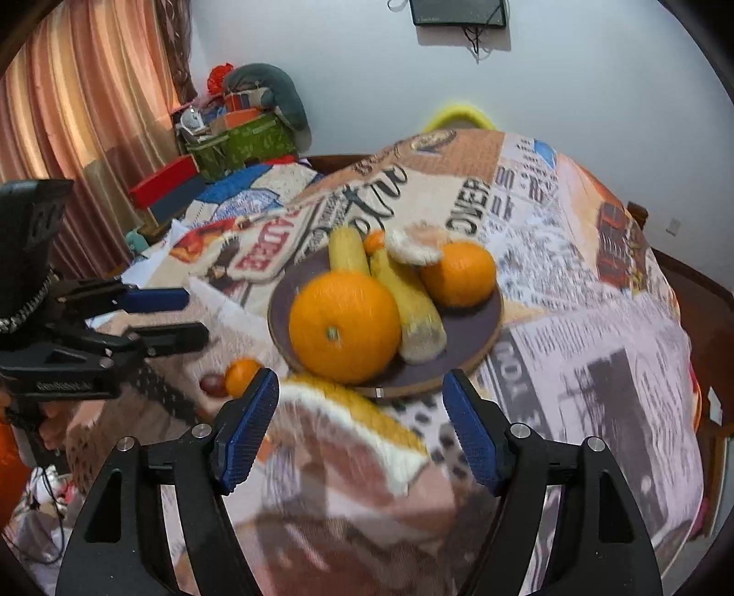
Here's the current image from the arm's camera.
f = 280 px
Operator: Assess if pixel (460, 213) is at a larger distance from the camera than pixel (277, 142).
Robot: No.
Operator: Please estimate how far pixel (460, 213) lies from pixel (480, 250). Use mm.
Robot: About 154 millimetres.
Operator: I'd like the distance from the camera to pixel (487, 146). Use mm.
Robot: About 412 millimetres.
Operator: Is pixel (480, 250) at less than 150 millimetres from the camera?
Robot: No.
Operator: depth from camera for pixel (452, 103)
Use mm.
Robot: About 1010 millimetres.
